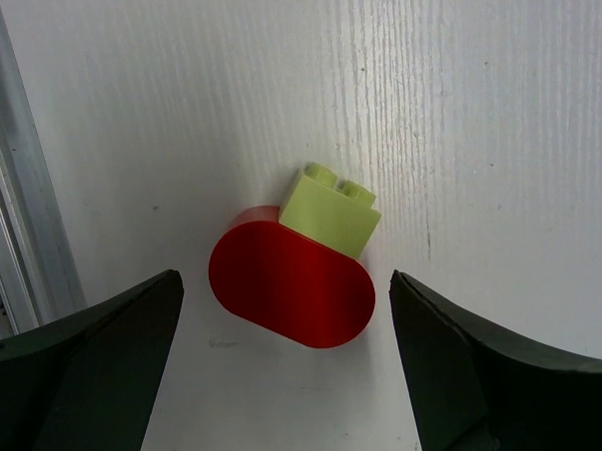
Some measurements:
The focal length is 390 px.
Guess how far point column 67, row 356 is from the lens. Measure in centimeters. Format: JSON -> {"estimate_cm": 7.7}
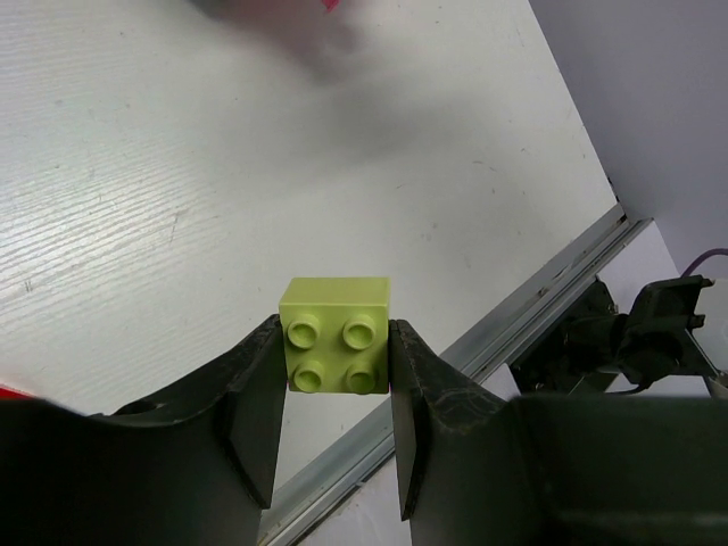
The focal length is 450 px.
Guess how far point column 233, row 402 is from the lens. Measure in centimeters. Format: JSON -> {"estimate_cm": 8.3}
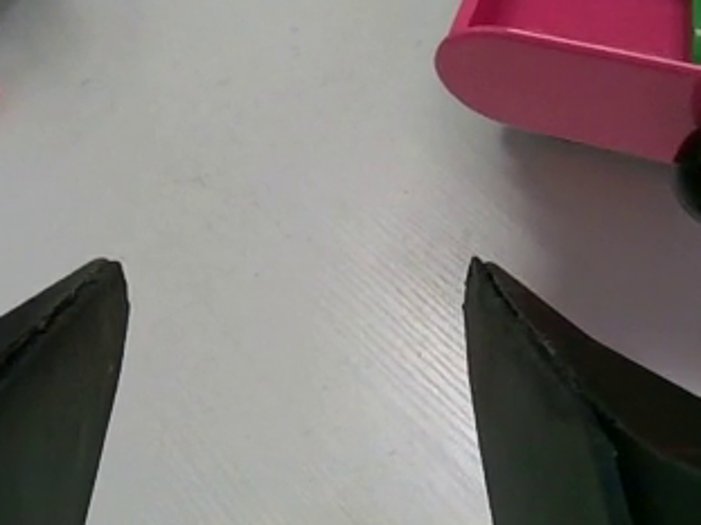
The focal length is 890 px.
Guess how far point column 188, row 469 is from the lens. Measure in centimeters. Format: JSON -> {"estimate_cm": 39.2}
